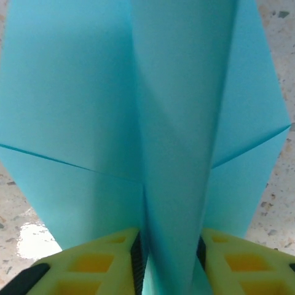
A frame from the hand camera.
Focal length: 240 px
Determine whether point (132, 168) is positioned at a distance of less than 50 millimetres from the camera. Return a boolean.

false

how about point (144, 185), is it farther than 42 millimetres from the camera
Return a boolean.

true

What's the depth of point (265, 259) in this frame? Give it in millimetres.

62 millimetres

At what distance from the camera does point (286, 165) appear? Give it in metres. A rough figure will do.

0.09 metres

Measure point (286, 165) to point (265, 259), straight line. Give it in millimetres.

41 millimetres

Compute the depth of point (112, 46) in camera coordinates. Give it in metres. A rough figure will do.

0.08 metres

